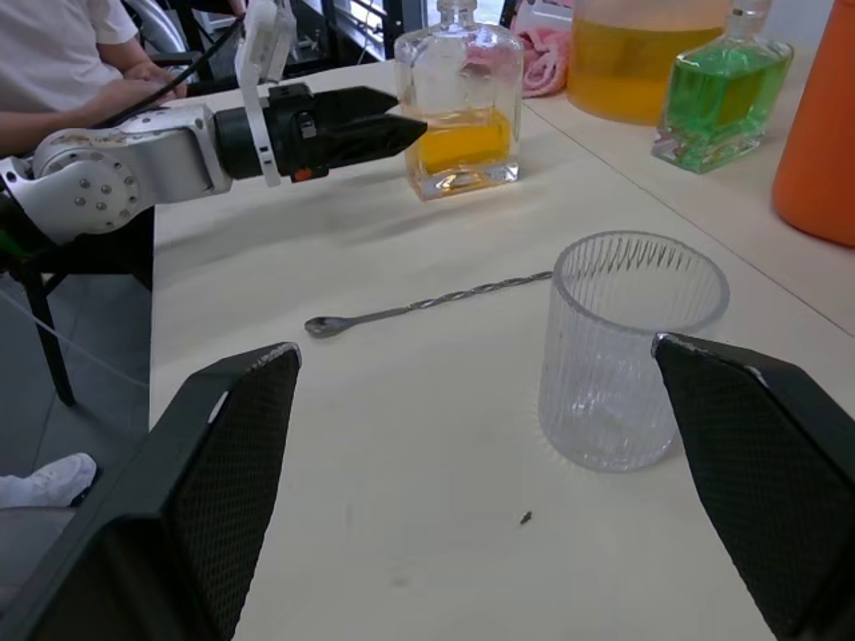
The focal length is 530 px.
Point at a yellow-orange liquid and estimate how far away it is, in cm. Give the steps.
Position in the image: (619, 70)
Opposite edges: (640, 123), (646, 30)
Size in the image = √((646 - 640)² + (123 - 30)²) = 93 px
Physical size ≈ 8.4 cm
Distance = focal length × physical size / size in the image = 530 × 8.4 / 93 = 47.9 cm
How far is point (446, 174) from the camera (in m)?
0.439
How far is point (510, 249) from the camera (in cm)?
38.8
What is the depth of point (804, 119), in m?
0.341
